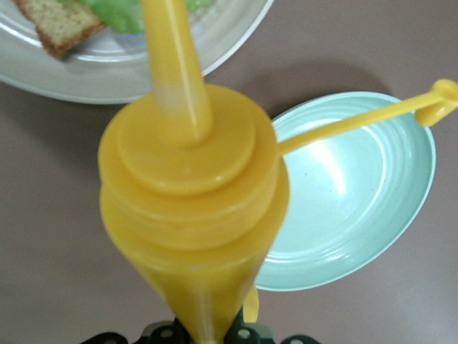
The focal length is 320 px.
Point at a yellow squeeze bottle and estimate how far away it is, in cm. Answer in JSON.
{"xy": [194, 192], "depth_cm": 6.6}
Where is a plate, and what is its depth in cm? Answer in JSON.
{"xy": [361, 182], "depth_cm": 28.7}
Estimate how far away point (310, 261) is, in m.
0.325
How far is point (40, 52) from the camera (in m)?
0.164
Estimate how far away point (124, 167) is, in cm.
6.8
